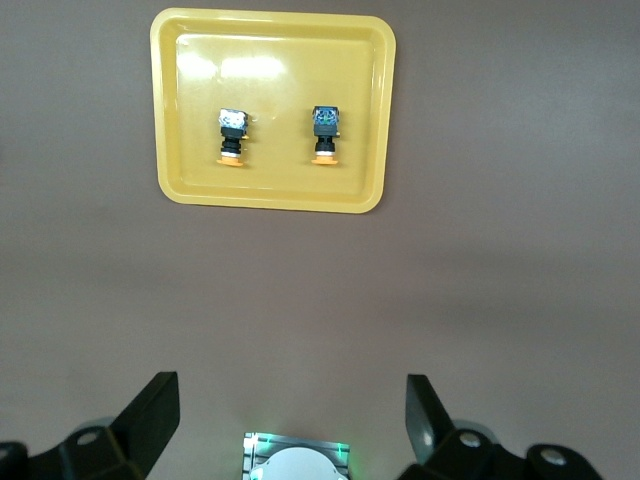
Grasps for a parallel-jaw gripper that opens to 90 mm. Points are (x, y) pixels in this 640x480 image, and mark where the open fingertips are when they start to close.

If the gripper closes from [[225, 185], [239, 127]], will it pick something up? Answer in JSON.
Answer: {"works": false, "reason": "finger_hits_object"}

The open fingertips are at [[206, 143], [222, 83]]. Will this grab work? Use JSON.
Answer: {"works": false, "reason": "misses"}

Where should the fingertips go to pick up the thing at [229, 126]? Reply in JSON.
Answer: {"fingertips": [[218, 136], [253, 139]]}

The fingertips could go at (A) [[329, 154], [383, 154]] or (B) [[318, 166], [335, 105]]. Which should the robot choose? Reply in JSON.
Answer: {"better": "B", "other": "finger_hits_object"}

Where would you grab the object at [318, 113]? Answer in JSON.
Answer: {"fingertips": [[308, 135], [346, 136]]}

